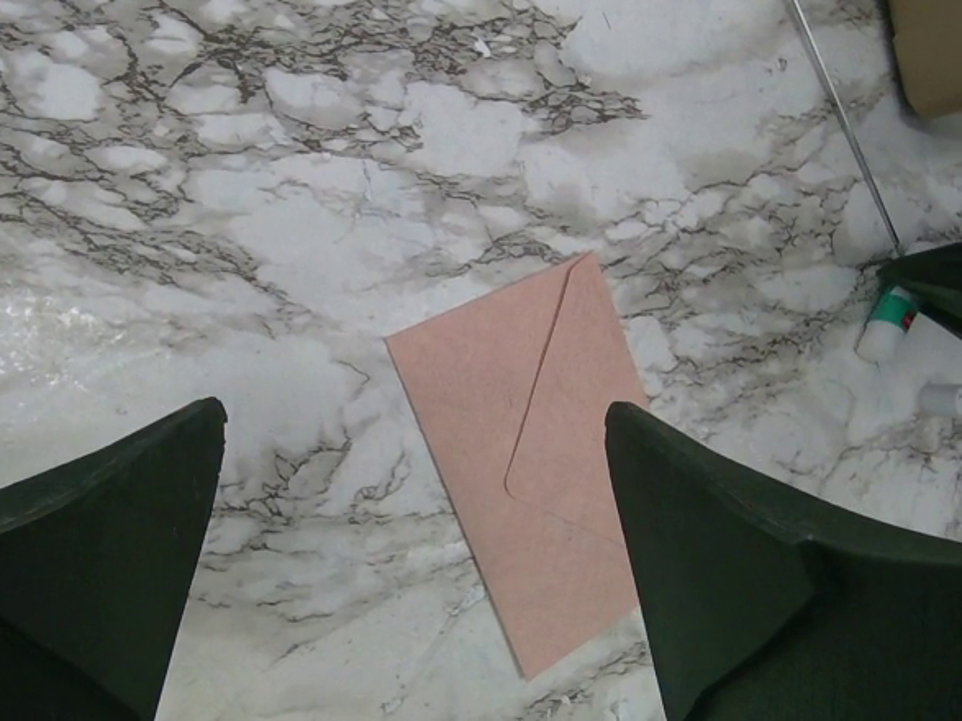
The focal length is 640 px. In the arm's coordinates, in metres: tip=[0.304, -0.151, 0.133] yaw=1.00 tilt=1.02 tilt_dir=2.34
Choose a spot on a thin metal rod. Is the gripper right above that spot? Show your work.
Thin metal rod: pixel (795, 7)
Going straight down, the gripper lands at: (324, 410)
Gap right in the picture ≈ 0.262 m
Gap up in the picture ≈ 0.227 m
Picture right, in the arm's axes = (cos(yaw), sin(yaw)) = (cos(1.00), sin(1.00)) = (0.540, 0.841)
Picture up, in the arm's axes = (-sin(yaw), cos(yaw)) = (-0.841, 0.540)
Move = gap right × picture right + gap up × picture up = 0.262 × (0.540, 0.841) + 0.227 × (-0.841, 0.540) = (-0.049, 0.343) m
New position = tip + move = (0.304, -0.151) + (-0.049, 0.343) = (0.255, 0.192) m
Length of the move = √((-0.049)² + 0.343²) = 0.346 m
Lined up (within 0.02 m)? 0.346 ≥ 0.02, so no
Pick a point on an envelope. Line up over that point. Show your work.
Envelope: pixel (512, 377)
Going straight down, the gripper lands at: (324, 410)
Gap right in the picture ≈ 0.083 m
Gap up in the picture ≈ 0.014 m
Picture right, in the arm's axes = (cos(yaw), sin(yaw)) = (cos(1.00), sin(1.00)) = (0.540, 0.841)
Picture up, in the arm's axes = (-sin(yaw), cos(yaw)) = (-0.841, 0.540)
Move = gap right × picture right + gap up × picture up = 0.083 × (0.540, 0.841) + 0.014 × (-0.841, 0.540) = (0.033, 0.077) m
New position = tip + move = (0.304, -0.151) + (0.033, 0.077) = (0.337, -0.074) m
Length of the move = √(0.033² + 0.077²) = 0.084 m
Lined up to begin with (within 0.02 m)? 0.084 ≥ 0.02, so no
